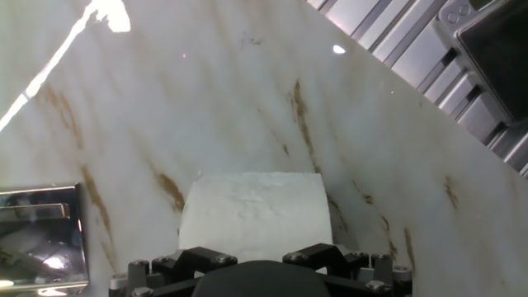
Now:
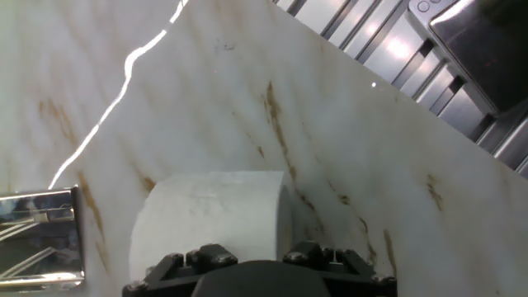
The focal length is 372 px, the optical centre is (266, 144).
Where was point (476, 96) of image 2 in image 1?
[493, 104]
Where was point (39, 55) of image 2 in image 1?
[34, 34]
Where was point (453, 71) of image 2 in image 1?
[473, 80]
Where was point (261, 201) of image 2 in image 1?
[310, 205]
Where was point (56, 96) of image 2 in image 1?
[55, 82]
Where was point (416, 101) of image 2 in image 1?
[438, 107]
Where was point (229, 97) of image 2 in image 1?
[255, 94]
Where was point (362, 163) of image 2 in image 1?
[386, 165]
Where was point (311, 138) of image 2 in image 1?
[337, 138]
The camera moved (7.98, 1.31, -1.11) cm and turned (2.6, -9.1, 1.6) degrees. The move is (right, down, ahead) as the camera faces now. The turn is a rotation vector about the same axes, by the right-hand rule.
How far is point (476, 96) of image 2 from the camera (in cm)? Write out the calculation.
Match in image 1: (493, 104)
Lens distortion: small
With the camera's turn undone = (493, 104) rotated by (-2.6, 9.1, -1.6) degrees = (581, 109)
Disparity in x = 581 − 476 = 105 px
Pixels from centre = 581 − 266 = 315 px
Depth = (focal length × move right − pixels from centre × move ahead) / disparity = (372 × 7.98 − 315 × (-1.11)) / 105 = (2968.56 − (-349.65)) / 105 = 3318.21 / 105 = 31.6 cm
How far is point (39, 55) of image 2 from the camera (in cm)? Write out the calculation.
Match in image 1: (34, 34)
Lens distortion: small
With the camera's turn undone = (34, 34) rotated by (-2.6, 9.1, -1.6) degrees = (109, 65)
Disparity in x = 109 − 39 = 70 px
Pixels from centre = 109 − 266 = -157 px
Depth = (focal length × move right − pixels from centre × move ahead) / disparity = (372 × 7.98 − (-157) × (-1.11)) / 70 = (2968.56 − 174.27) / 70 = 2794.29 / 70 = 39.9 cm
